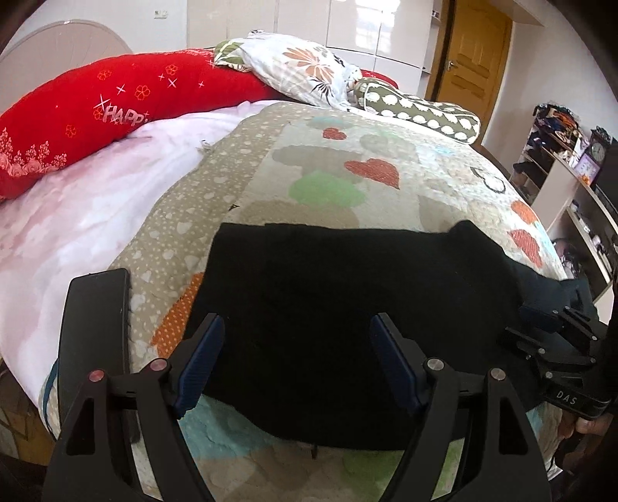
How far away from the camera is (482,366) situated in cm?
12.6

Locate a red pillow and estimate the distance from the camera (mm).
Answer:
(116, 112), 351 mm

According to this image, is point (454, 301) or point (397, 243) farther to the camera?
point (397, 243)

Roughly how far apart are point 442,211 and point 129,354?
38.8 centimetres

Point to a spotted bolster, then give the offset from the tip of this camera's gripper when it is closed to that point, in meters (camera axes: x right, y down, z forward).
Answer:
[425, 114], offset (0.375, -0.437, 0.405)

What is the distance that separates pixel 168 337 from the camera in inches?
5.98

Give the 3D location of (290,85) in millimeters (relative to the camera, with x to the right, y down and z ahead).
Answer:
(-16, -439, 516)

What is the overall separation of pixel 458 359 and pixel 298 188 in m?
0.25

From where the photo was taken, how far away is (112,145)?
41.7 centimetres

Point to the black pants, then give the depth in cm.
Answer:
(348,301), 15.5 cm

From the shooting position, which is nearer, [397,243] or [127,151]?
[397,243]

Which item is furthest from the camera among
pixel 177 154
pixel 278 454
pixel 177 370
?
pixel 177 154

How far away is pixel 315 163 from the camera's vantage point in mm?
338

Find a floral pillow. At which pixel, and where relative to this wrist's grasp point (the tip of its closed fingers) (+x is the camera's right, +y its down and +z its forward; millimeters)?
(301, 73), offset (13, -498, 361)

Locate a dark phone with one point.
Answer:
(97,328)

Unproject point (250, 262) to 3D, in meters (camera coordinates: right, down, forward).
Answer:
(-0.031, 0.007, 0.160)

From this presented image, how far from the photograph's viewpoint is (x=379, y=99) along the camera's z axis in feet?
1.75

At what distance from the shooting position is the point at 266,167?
1.049 feet

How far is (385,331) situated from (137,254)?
23.1 cm

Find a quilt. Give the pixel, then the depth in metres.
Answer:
(348, 185), 0.303 metres

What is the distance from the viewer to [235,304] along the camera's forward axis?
0.15 metres

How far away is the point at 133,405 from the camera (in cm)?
5.5

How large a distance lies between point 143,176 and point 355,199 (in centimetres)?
31.5
